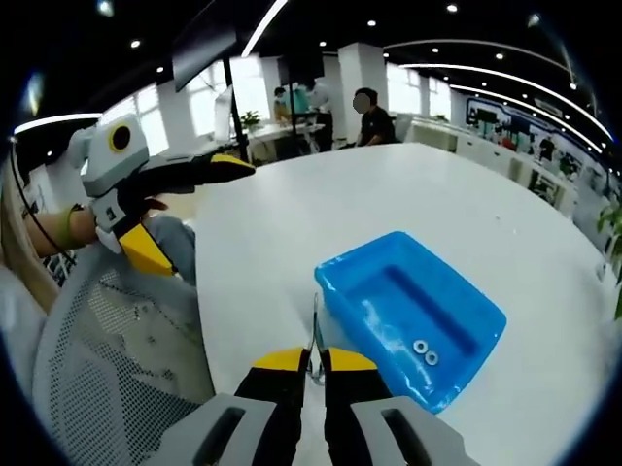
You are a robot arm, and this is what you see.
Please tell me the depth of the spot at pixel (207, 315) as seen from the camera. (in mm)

223 mm.

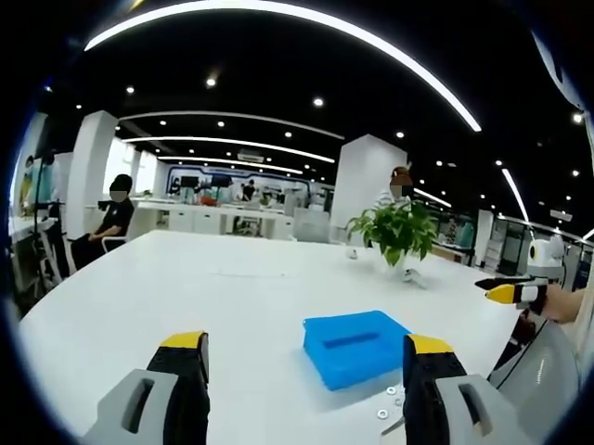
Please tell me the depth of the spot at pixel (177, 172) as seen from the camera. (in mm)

4803 mm.

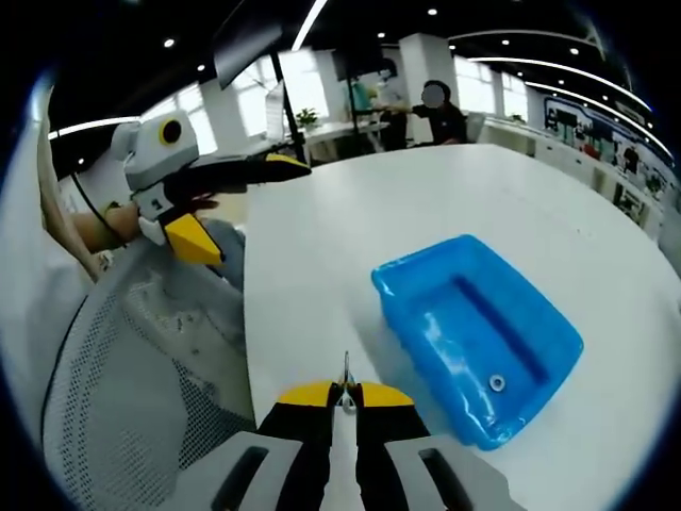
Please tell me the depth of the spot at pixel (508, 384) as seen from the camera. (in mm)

135 mm.

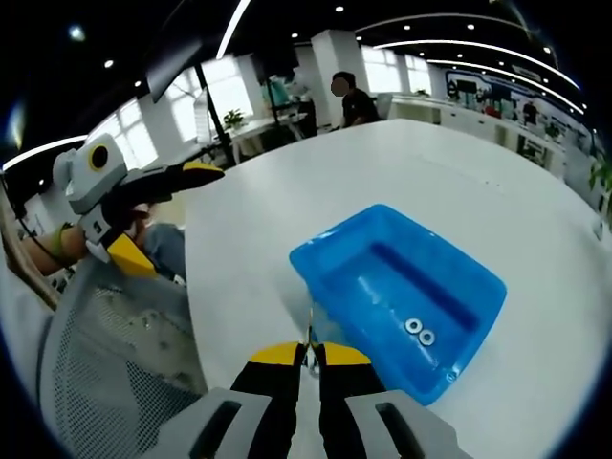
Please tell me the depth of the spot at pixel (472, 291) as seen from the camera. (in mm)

135 mm.

